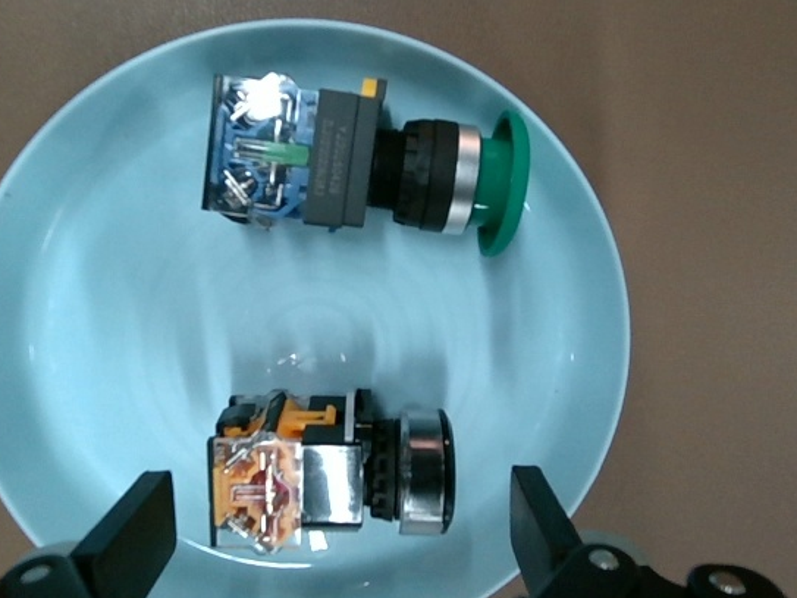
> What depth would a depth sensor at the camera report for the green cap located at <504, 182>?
~14.3 cm
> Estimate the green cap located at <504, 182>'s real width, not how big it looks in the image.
~1.2 cm
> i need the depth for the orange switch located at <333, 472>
~15.4 cm
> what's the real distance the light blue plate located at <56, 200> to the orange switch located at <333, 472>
~10.6 cm
